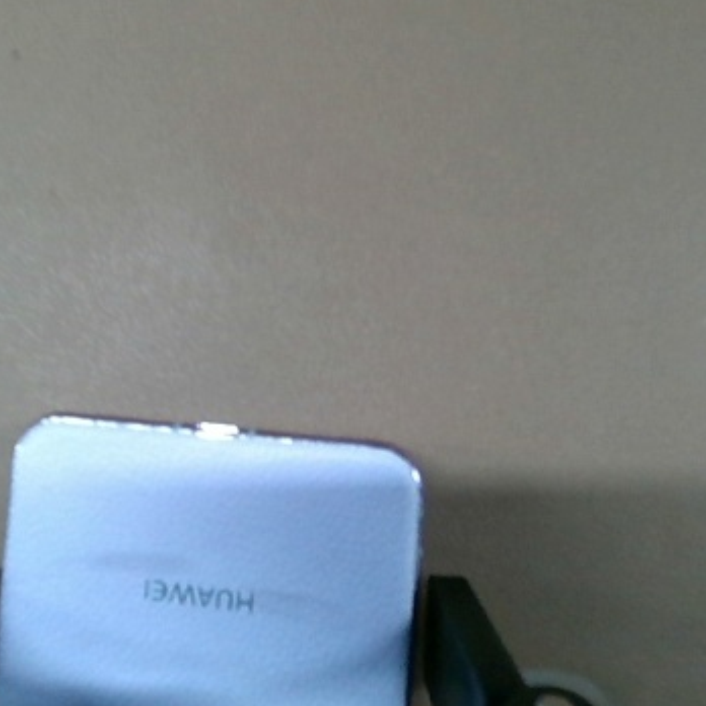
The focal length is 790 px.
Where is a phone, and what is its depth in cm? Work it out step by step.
Pixel: (207, 585)
Endpoints: (1, 601), (410, 629)
Size in the image = sqrt((410 - 1)^2 + (629 - 601)^2) = 410 px
True size ≈ 7.4 cm
Distance = focal length * true size / size in the image = 790 * 7.4 / 410 = 14.3 cm
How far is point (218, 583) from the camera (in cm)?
14.0
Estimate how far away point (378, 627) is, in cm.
13.8
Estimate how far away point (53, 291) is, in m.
0.164
